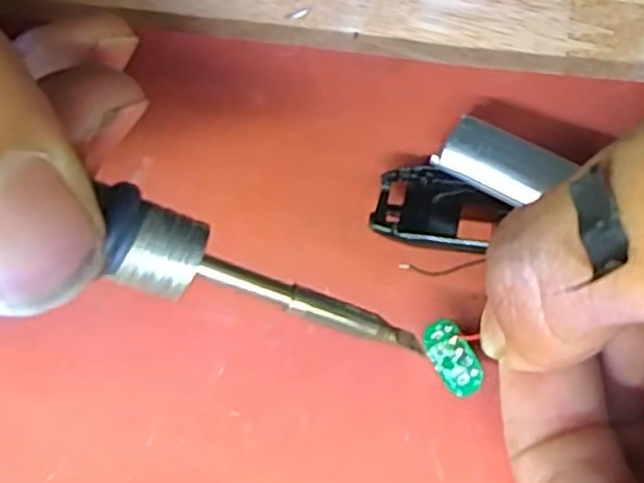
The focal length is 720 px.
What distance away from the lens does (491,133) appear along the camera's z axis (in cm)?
12.8

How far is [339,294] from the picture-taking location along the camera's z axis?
0.142 meters

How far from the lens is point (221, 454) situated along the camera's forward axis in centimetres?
14.4

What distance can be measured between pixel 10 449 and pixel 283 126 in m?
0.075

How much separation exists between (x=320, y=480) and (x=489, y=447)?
3.1 centimetres

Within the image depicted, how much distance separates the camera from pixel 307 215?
144mm

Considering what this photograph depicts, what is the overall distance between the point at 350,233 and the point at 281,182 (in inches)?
0.66

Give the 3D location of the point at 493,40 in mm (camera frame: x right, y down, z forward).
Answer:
(36, -43, 147)

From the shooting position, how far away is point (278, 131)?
0.147 m

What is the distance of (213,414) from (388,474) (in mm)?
34

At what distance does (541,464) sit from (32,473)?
0.093m

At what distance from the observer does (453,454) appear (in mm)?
134

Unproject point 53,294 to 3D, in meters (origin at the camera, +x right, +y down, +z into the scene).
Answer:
(-0.029, 0.005, 0.091)

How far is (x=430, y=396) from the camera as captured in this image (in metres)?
0.136

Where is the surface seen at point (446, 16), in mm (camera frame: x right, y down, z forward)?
(26, -49, 149)

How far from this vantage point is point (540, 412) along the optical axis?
0.363 ft

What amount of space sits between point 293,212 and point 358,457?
4.6 cm

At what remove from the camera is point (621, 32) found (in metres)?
0.140
